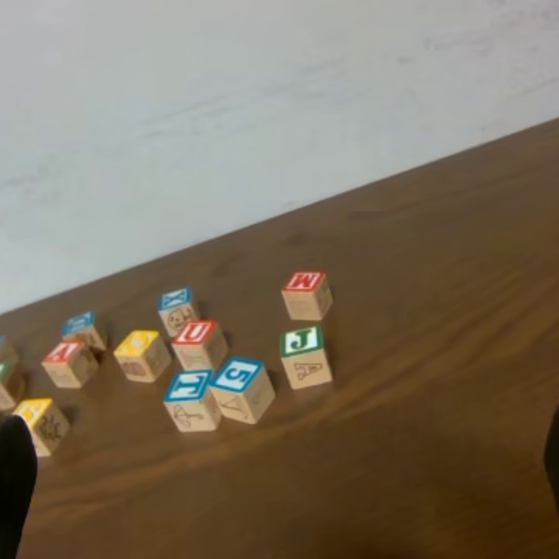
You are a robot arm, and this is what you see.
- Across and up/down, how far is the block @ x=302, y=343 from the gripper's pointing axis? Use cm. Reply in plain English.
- Aligning the claw with the block @ x=302, y=343 in the gripper's frame takes 1.3 cm right and 11.7 cm down.
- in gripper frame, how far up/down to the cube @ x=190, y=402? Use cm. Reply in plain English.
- The gripper's vertical error to the cube @ x=190, y=402, expressed in its own frame, is 14.4 cm down.
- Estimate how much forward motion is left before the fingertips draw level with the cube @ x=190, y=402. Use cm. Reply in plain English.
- To be level with the cube @ x=190, y=402, the gripper must still advance 19.8 cm.
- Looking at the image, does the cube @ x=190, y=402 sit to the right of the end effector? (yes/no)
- No.
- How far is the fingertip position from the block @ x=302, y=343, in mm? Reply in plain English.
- The gap from the gripper tips to the block @ x=302, y=343 is around 257 mm.
